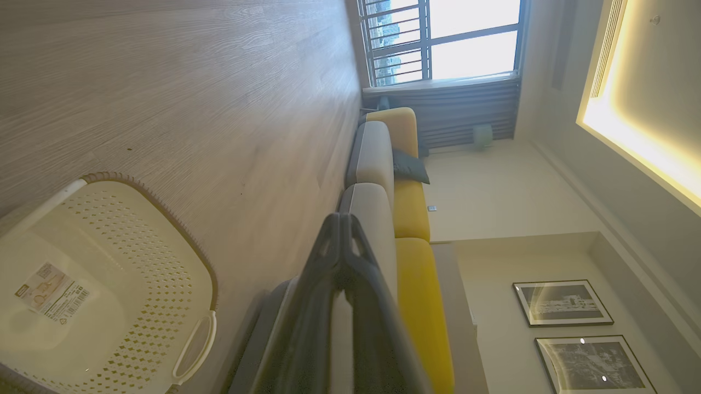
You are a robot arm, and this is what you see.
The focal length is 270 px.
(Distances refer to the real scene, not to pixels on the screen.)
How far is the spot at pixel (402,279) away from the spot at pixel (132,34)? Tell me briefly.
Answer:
Roughly 6.5 feet.
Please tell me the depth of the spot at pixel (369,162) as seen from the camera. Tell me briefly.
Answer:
I'd say 7.4 feet.
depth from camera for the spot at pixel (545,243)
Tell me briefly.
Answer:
Roughly 9.0 feet.
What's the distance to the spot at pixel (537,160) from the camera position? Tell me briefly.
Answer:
That's 12.3 feet.
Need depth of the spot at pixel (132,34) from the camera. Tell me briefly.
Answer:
Depth: 1.7 feet.
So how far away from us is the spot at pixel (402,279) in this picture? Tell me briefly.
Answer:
Its depth is about 6.5 feet.
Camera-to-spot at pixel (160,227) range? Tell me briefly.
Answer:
About 1.3 feet.
